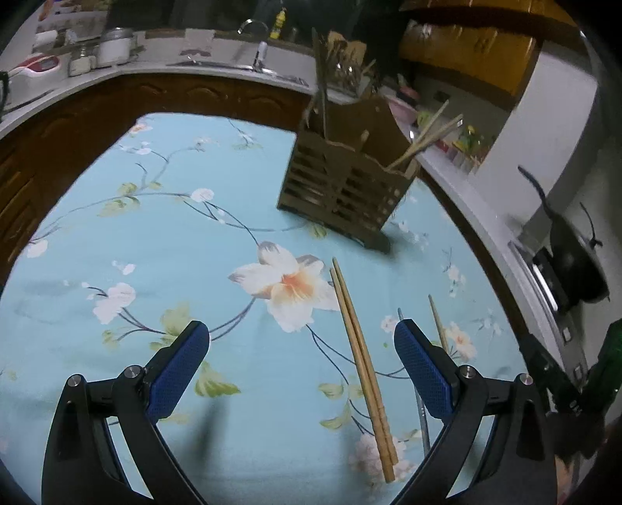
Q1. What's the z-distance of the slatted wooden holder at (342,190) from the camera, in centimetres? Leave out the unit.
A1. 28.6

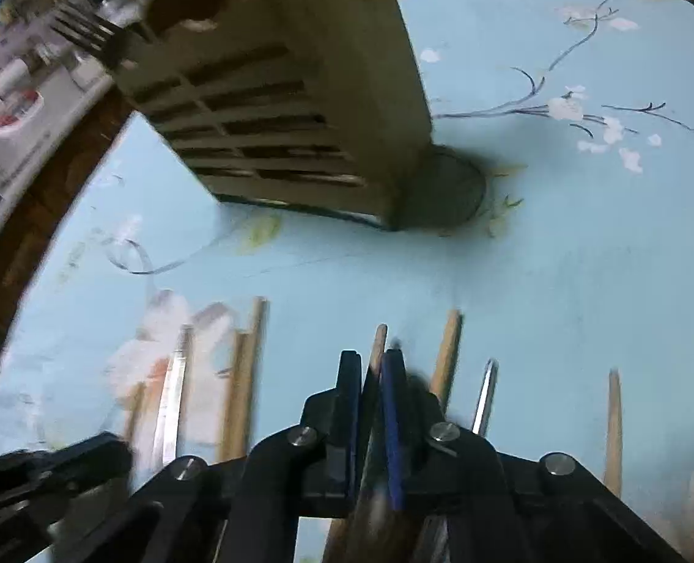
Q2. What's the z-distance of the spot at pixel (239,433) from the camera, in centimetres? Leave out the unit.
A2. 14.7

